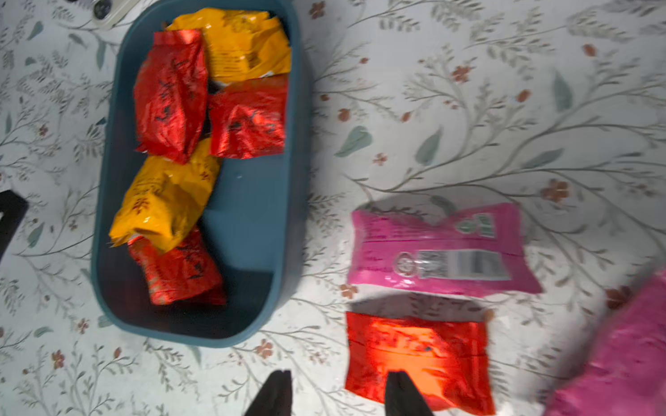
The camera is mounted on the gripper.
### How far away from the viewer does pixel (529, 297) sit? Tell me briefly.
Roughly 20.5 cm.

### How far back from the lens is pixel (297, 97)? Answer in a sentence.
It's 20.8 cm away.

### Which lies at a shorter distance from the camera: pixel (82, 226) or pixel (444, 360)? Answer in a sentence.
The nearer one is pixel (444, 360).

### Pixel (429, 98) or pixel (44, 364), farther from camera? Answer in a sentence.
Pixel (44, 364) is deeper.

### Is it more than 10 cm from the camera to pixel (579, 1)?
yes

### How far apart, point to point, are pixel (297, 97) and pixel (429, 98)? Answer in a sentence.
It comes to 10.9 cm.

